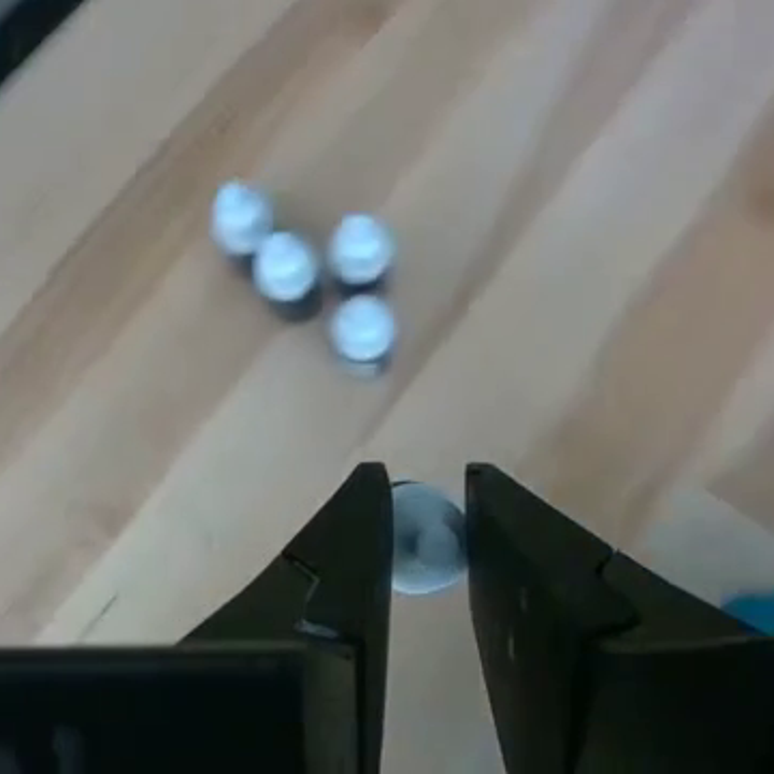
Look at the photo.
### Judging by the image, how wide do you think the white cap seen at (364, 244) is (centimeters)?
1.9

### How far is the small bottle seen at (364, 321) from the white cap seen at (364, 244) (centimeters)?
2.2

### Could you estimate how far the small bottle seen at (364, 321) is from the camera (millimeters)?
201

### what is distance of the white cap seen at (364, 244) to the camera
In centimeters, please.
19.9

